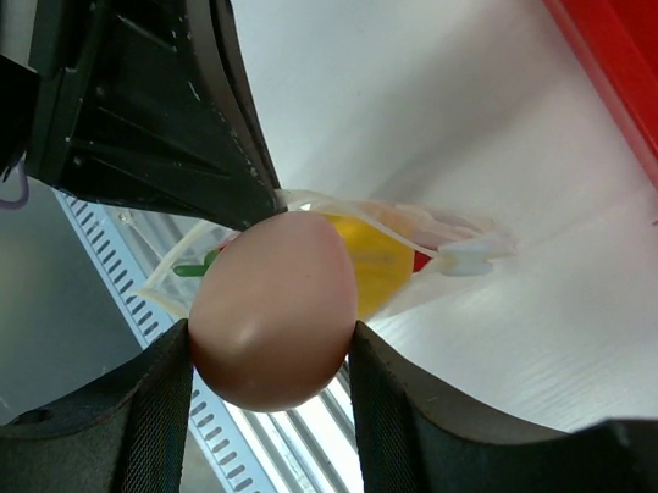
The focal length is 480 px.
The direct distance between the smooth pale egg-shaped ball at x=274, y=310 and the red plastic tray at x=611, y=32 works out to 19.9 cm.
Ranking the red plastic tray at x=611, y=32 and the smooth pale egg-shaped ball at x=274, y=310 by depth, the farther comes out as the red plastic tray.
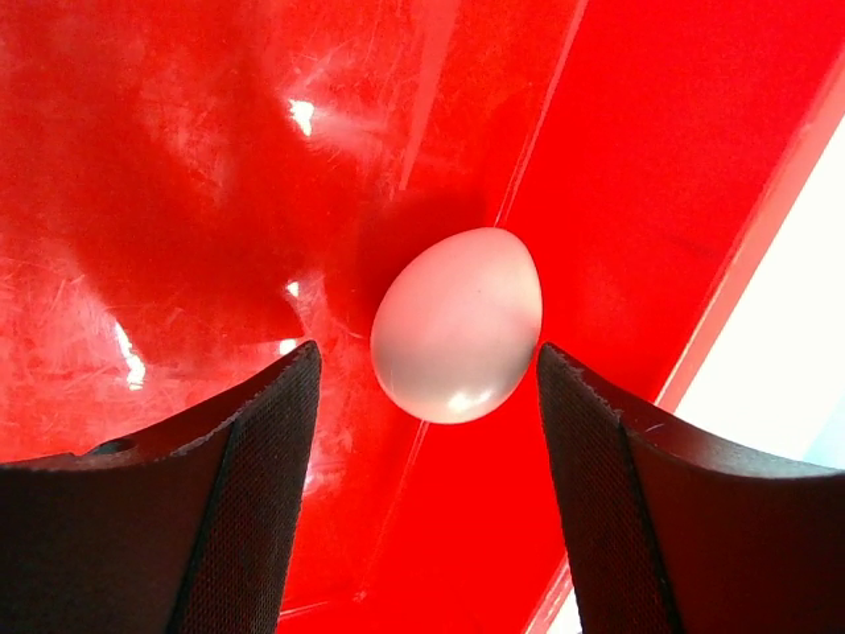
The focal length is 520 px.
The direct distance between the smooth pale egg-shaped ball at x=456, y=326 and the red plastic tray at x=227, y=171 works out to 7.1 cm.
